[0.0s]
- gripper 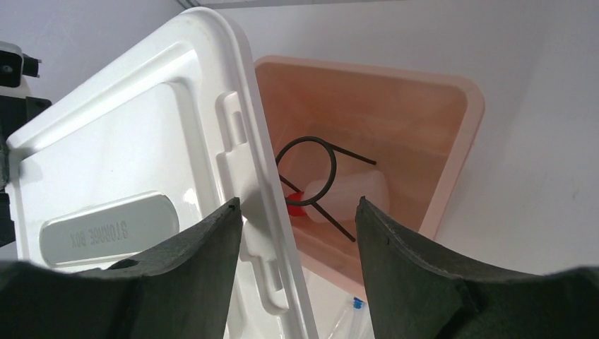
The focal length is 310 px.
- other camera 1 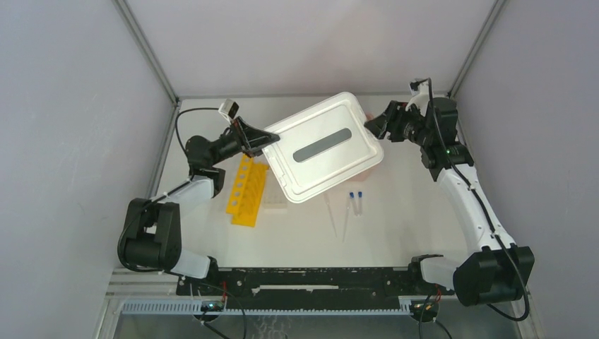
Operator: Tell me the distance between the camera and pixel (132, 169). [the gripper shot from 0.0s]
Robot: Approx. 18.4 cm
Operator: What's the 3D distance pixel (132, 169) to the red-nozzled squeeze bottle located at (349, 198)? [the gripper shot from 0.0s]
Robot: Approx. 29.3 cm
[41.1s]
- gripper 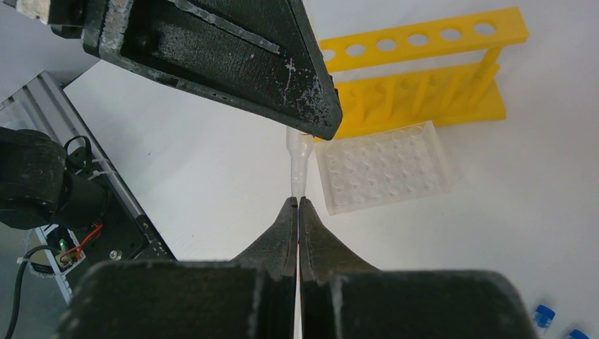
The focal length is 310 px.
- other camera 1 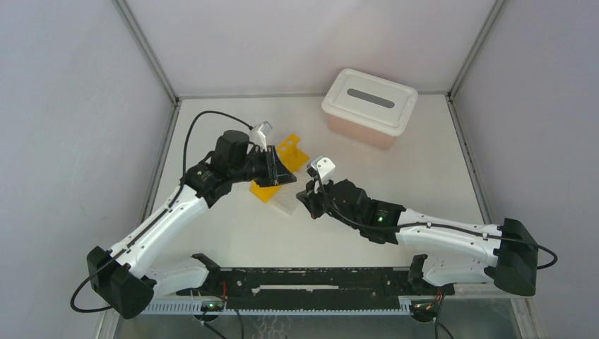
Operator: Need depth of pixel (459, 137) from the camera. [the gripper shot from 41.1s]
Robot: Approx. 35.5 cm
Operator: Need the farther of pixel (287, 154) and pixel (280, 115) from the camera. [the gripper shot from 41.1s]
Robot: Pixel (287, 154)
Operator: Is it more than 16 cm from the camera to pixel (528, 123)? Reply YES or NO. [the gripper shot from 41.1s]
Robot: YES
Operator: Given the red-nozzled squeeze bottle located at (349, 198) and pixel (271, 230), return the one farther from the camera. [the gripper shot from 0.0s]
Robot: The red-nozzled squeeze bottle located at (349, 198)
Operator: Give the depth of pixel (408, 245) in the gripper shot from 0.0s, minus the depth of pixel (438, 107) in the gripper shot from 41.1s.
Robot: -27.2 cm
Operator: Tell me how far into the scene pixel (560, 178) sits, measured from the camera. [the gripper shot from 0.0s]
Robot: Approx. 32.7 cm
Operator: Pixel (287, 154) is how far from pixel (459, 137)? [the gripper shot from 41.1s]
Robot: Approx. 20.7 cm
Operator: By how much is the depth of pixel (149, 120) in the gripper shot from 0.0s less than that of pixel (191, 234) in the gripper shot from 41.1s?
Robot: 19.7 cm
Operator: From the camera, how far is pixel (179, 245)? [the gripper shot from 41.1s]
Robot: Approx. 36.9 cm
